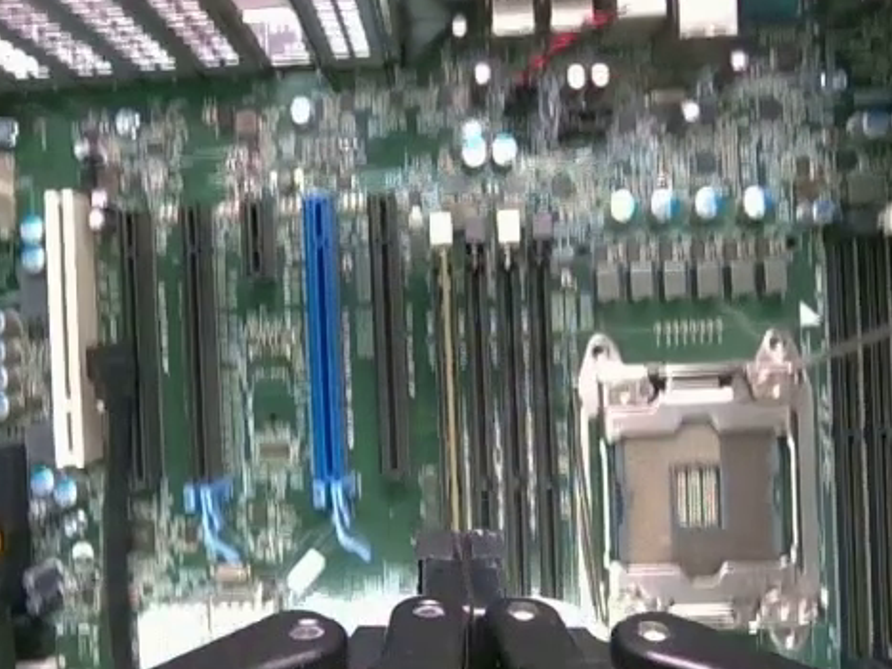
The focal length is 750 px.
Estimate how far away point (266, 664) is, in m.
0.092
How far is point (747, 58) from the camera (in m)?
0.231
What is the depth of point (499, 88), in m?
0.244
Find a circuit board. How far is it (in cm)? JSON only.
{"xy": [360, 281], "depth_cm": 24.6}
